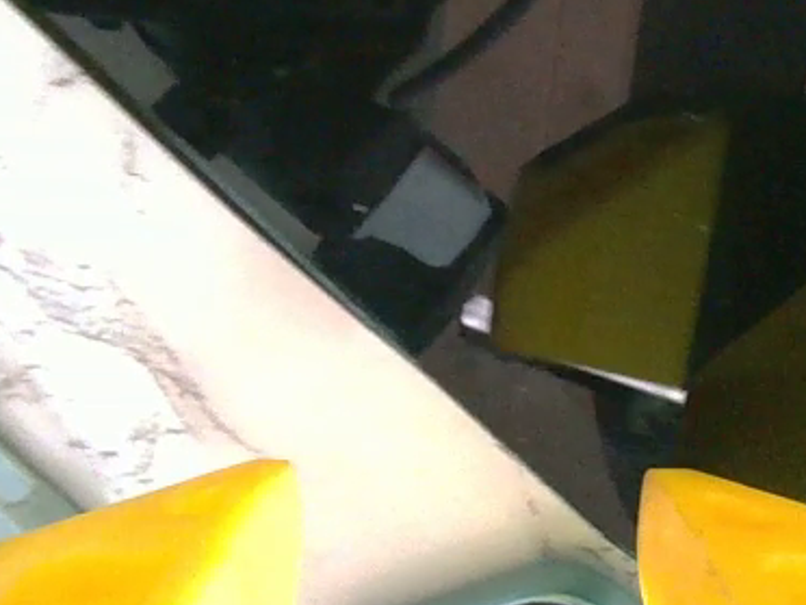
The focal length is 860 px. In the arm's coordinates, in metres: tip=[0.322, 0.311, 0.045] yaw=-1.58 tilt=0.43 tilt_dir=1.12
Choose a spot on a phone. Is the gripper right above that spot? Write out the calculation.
Phone: pixel (473, 22)
Where the gripper would land: (555, 386)
Offset right in the image: about -0.012 m
Offset up in the image: about 0.051 m
Image right, in the arm's axes = (cos(yaw), sin(yaw)) = (cos(-1.58), sin(-1.58)) = (-0.009, -1.000)
Image up, in the arm's axes = (-sin(yaw), cos(yaw)) = (1.000, -0.009)
Move = offset right * image right + offset up * image up = -0.012 * (-0.009, -1.000) + 0.051 * (1.000, -0.009) = (0.051, 0.012) m
New position = tip + move = (0.322, 0.311) + (0.051, 0.012) = (0.373, 0.323) m
Distance to move = sqrt(0.051^2 + 0.012^2) = 0.052 m
Lined up (within 0.02 m)? 0.052 >= 0.02, so no
